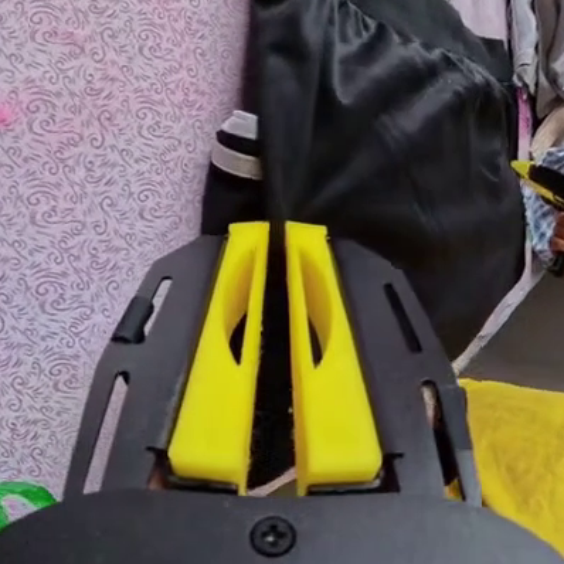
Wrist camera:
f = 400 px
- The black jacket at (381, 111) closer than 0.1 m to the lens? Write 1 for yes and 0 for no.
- 0
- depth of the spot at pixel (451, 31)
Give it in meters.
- It's about 0.374 m away.
